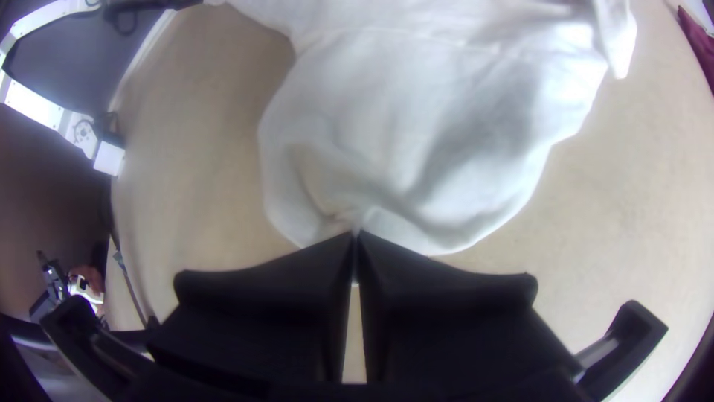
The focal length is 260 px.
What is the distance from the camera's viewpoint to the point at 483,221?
107 millimetres

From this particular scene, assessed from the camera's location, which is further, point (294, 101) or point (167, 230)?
point (167, 230)

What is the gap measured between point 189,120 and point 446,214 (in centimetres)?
25.9

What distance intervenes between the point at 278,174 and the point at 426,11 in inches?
5.61

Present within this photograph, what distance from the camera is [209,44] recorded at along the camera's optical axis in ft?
0.870

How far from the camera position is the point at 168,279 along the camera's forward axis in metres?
0.182

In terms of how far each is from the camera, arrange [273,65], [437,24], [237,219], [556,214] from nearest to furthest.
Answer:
1. [556,214]
2. [437,24]
3. [237,219]
4. [273,65]

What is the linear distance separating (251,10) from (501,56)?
0.278m

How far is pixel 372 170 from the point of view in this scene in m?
0.133

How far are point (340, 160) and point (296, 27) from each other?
12.4 centimetres

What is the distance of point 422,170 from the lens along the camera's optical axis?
121 millimetres

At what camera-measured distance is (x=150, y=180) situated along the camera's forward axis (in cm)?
23.7

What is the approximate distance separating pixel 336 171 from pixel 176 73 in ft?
1.078

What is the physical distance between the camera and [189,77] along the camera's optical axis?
0.259 meters

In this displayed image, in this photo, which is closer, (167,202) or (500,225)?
(500,225)

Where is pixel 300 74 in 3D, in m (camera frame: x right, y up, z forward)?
(-0.041, 0.069, 0.171)

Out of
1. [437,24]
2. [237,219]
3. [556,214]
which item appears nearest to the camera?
[556,214]

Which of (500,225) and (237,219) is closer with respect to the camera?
(500,225)

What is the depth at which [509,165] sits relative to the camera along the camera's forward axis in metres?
0.102

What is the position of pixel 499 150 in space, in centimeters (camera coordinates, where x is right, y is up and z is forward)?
(6.5, 1.0, 10.5)

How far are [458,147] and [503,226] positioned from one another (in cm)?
4.4

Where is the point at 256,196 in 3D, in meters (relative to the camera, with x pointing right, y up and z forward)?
(-0.067, -0.017, 0.160)

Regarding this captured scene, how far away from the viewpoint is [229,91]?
207mm
